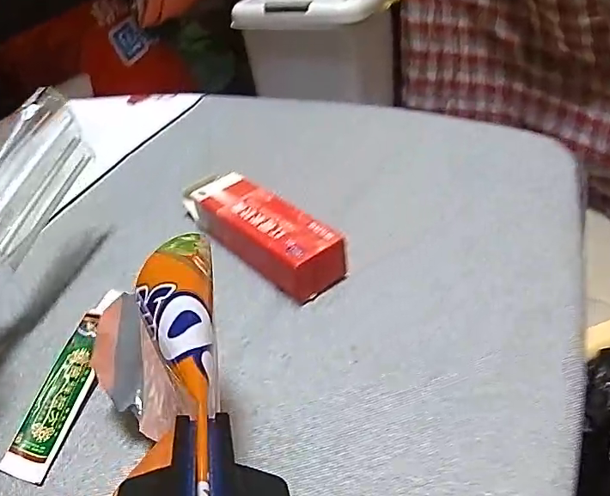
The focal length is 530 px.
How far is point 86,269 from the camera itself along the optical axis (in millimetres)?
314

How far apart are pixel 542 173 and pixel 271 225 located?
0.695 ft

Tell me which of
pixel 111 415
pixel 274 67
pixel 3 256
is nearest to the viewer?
pixel 111 415

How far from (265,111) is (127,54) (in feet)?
0.98

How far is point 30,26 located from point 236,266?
1.094 ft

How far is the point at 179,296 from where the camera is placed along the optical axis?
0.14 m

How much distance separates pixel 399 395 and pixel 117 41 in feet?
1.94

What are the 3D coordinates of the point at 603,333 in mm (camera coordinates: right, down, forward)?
(176, 43, 269)

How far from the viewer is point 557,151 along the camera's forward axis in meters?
0.38

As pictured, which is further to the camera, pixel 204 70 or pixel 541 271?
pixel 204 70

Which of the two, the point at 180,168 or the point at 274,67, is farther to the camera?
the point at 274,67

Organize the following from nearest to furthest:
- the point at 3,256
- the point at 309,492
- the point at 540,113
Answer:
1. the point at 309,492
2. the point at 3,256
3. the point at 540,113

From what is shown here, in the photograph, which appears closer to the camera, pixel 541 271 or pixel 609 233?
pixel 541 271

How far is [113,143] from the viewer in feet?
1.46

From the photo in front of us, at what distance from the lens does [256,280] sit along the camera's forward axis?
292 mm

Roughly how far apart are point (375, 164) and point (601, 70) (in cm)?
56.9

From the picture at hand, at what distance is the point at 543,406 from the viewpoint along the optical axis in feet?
0.70

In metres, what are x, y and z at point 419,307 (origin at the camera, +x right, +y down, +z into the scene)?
(0.060, 0.029, 0.269)

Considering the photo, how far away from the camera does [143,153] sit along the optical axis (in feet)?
1.40

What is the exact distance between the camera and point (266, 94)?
2.517 feet

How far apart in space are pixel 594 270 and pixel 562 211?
19.24 inches

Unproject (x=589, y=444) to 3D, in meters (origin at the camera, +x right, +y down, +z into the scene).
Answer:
(0.146, 0.090, 0.222)

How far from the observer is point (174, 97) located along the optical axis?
51.0 cm
